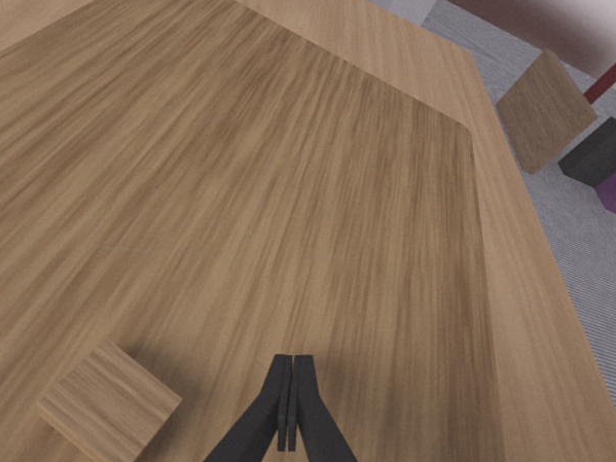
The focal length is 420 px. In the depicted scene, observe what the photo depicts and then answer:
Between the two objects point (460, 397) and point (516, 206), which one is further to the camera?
point (516, 206)

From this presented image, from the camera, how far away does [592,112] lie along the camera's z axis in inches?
88.25

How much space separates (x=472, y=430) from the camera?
0.598ft

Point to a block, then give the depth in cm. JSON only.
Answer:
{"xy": [109, 407], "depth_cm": 12.1}

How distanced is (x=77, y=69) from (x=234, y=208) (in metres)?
0.11

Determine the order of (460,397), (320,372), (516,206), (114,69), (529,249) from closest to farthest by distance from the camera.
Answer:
(320,372) → (460,397) → (114,69) → (529,249) → (516,206)

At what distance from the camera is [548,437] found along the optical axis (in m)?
0.20

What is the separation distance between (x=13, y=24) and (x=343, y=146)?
191mm

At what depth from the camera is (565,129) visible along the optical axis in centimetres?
232.4

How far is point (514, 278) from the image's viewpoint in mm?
260

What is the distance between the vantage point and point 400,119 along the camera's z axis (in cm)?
32.2

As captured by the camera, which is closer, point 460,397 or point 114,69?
point 460,397

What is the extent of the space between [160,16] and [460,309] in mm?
258

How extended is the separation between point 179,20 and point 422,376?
26.4cm

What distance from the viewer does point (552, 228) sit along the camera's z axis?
226.7 cm

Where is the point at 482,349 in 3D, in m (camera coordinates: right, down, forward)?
(0.087, 0.059, 0.213)

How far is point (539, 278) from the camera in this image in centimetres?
27.1

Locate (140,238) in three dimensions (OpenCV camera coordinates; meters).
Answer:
(-0.069, 0.003, 0.172)
